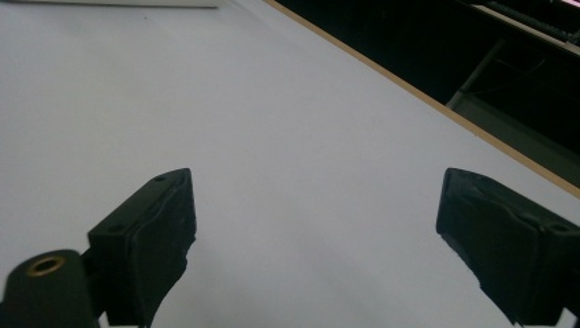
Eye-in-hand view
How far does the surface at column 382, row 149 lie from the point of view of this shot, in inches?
About 12 in.
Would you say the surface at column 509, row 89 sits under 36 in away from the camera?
No.
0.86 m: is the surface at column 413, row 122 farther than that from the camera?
No.
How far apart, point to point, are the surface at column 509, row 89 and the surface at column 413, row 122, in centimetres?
About 150 cm.
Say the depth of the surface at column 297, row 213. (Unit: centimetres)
About 20 cm.
